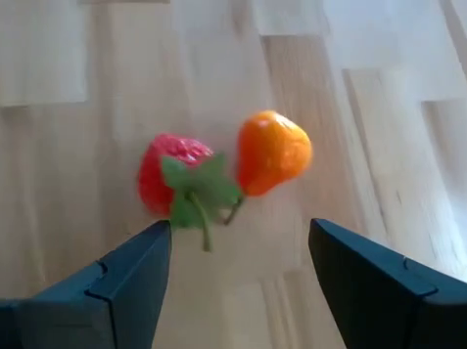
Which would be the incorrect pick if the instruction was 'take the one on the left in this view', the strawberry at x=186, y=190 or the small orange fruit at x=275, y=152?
the small orange fruit

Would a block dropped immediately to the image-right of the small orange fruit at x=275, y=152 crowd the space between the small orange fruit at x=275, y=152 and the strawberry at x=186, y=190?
no

